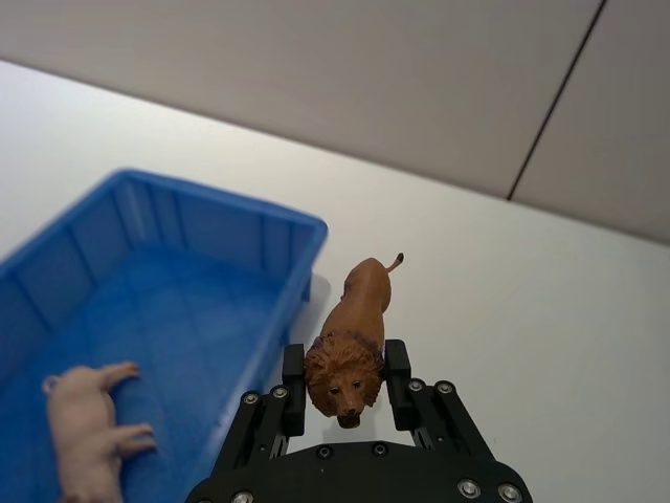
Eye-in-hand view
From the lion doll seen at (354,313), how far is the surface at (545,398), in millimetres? approx. 211mm
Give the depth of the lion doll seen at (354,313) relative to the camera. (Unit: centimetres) approx. 17.4cm
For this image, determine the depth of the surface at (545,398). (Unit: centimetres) approx. 30.1cm
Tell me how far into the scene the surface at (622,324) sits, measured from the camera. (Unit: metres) approx. 0.355m
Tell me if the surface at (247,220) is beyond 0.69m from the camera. no
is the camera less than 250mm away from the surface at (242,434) yes
